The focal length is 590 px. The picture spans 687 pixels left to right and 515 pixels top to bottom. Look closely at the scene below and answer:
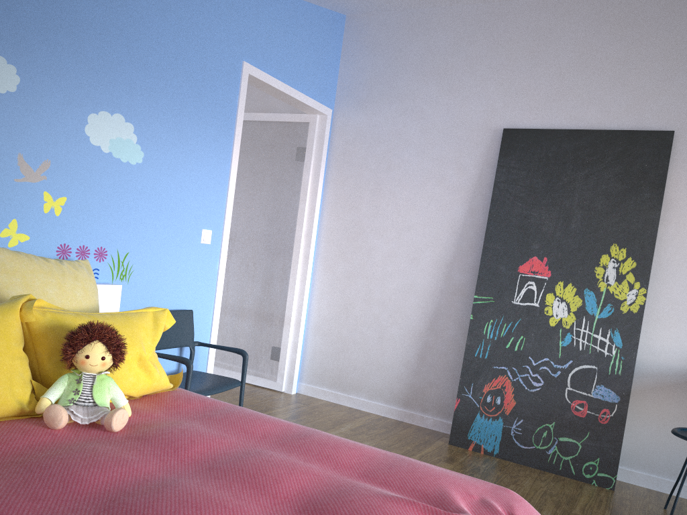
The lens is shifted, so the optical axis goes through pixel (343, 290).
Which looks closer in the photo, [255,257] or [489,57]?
[489,57]

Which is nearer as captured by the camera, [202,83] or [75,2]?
[75,2]

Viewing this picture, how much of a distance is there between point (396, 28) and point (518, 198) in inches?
60.4

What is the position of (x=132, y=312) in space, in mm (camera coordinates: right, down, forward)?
(-813, 87, 2290)

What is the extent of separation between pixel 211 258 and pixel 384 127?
1.61 metres

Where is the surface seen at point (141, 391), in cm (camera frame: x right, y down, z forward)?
(-73, 37, 215)

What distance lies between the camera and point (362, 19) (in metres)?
4.29

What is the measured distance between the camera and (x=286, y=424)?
6.99 feet

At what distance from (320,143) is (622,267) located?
2.21m

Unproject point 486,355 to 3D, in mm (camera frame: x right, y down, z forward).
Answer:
(882, 404, 3659)

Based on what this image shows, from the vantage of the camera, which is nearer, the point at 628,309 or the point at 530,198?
the point at 628,309

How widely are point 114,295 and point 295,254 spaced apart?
1.79m

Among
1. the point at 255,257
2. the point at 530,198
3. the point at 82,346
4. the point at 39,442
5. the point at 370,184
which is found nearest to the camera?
the point at 39,442

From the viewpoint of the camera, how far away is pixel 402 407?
4112mm

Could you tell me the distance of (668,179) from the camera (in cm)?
334

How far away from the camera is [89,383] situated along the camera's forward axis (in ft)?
6.15

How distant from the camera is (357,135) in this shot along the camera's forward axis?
4300 mm

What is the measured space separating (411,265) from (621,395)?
1532 millimetres

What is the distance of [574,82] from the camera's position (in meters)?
3.59

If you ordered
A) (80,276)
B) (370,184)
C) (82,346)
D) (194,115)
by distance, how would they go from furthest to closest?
(370,184)
(194,115)
(80,276)
(82,346)

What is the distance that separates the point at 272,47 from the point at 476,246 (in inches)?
70.7

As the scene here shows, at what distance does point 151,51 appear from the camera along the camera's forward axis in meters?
2.88

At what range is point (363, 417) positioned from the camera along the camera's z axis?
407 centimetres
